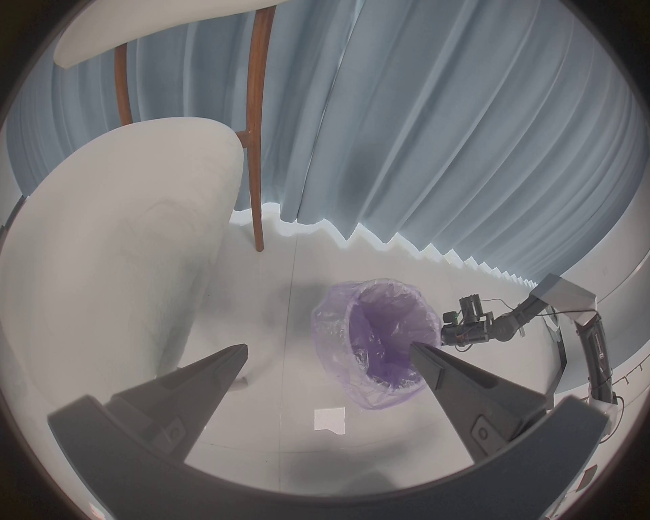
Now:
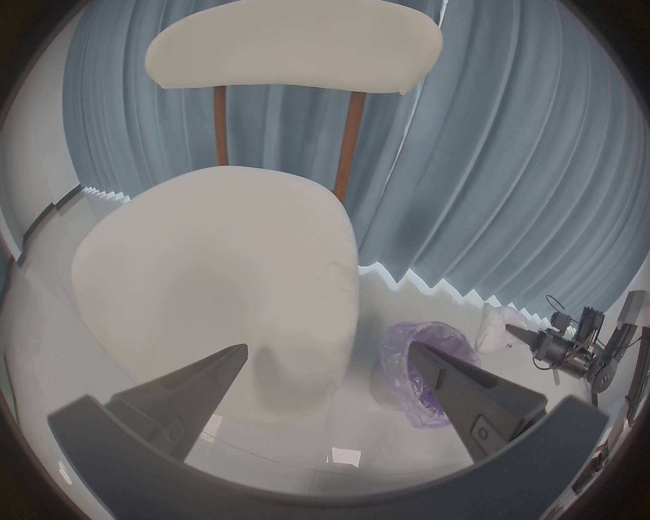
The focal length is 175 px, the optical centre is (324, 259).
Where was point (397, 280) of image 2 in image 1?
[347, 237]
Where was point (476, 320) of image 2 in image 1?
[434, 276]
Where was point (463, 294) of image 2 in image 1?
[420, 248]
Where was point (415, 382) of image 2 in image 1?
[358, 354]
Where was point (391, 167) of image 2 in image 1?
[325, 104]
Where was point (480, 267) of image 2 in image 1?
[437, 219]
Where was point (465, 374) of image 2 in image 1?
on the gripper
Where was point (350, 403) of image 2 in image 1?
[303, 375]
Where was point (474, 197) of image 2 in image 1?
[428, 141]
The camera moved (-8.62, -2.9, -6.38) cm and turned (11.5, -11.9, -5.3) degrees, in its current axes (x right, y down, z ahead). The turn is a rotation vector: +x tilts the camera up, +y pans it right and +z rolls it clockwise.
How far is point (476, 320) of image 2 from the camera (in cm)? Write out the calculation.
In image 1: (434, 276)
Lens distortion: too large to triangulate
Depth ≈ 68.7 cm
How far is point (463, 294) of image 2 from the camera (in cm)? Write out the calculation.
In image 1: (420, 248)
Lens distortion: too large to triangulate
Depth ≈ 73.2 cm
